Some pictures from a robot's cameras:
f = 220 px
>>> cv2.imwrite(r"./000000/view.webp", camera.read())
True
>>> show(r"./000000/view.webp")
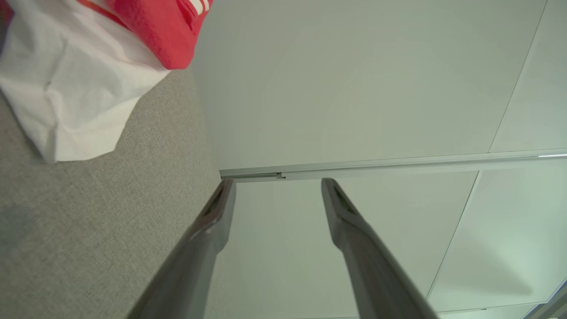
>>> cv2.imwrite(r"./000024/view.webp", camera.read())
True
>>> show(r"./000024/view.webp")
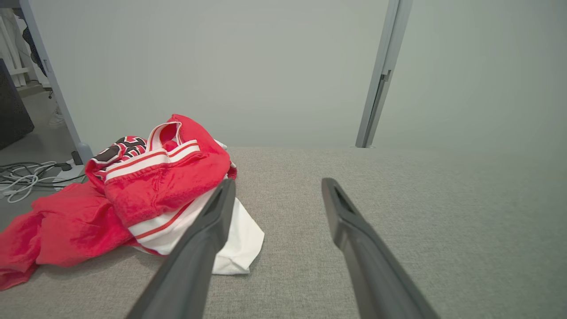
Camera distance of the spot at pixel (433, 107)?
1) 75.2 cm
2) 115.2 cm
1
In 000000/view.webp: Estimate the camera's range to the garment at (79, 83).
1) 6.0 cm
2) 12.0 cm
2
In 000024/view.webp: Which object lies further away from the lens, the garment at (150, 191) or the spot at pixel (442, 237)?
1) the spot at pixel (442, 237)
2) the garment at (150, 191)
1
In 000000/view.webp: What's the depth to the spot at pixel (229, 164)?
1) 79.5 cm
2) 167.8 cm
1
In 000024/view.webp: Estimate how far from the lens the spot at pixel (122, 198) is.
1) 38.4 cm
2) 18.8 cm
2
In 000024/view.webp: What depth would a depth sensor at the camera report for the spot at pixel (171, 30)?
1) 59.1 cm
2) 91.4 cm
1
